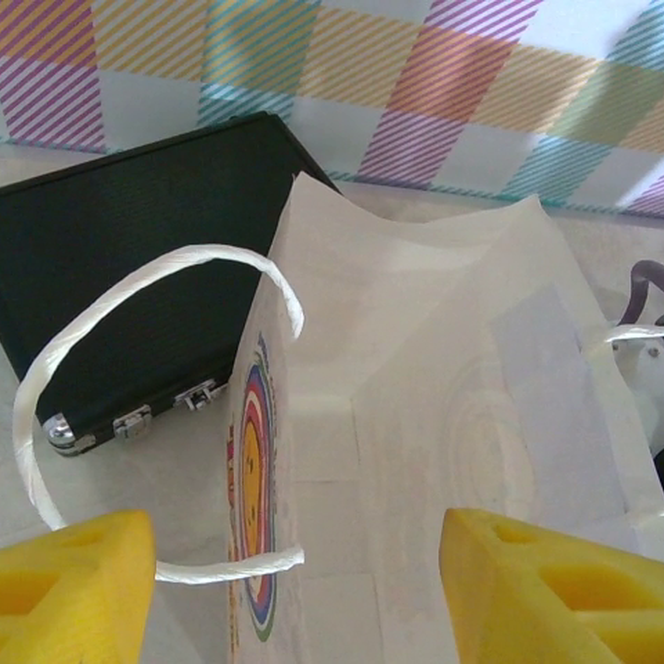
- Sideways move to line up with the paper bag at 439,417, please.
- right 8.4 cm
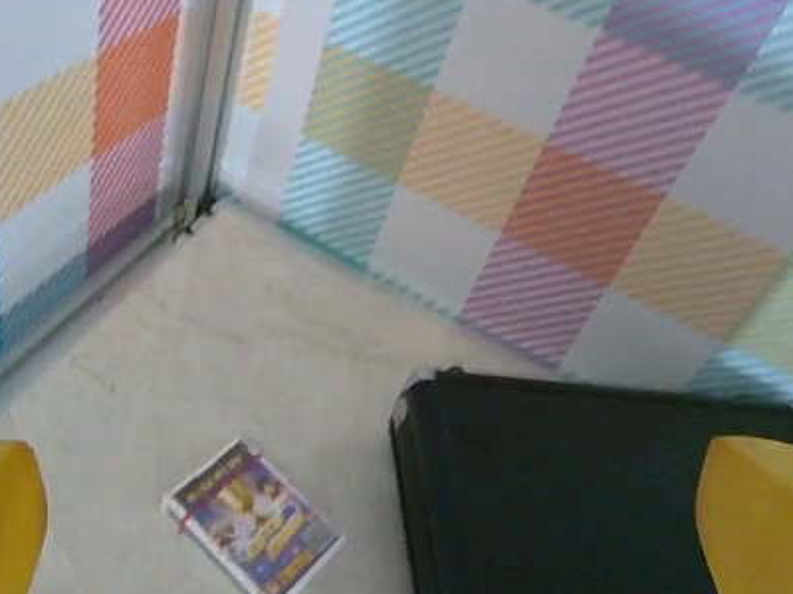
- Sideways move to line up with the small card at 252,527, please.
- left 6.2 cm
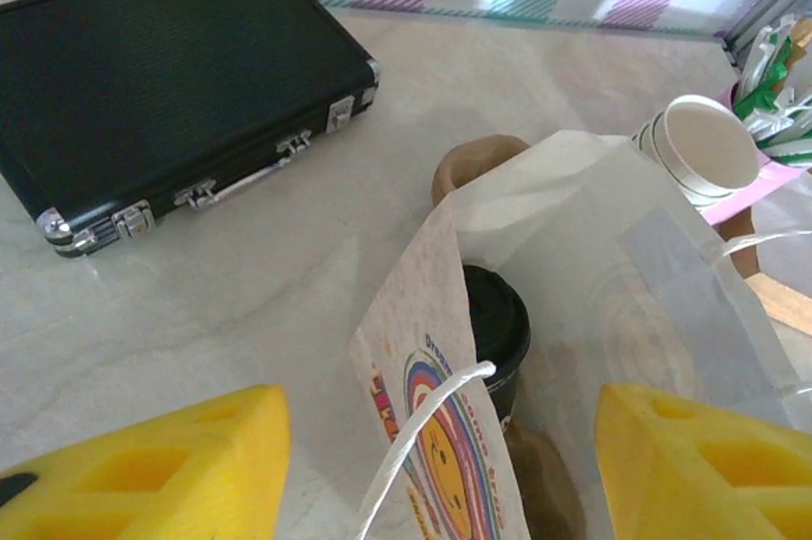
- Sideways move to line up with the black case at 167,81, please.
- left 21.6 cm
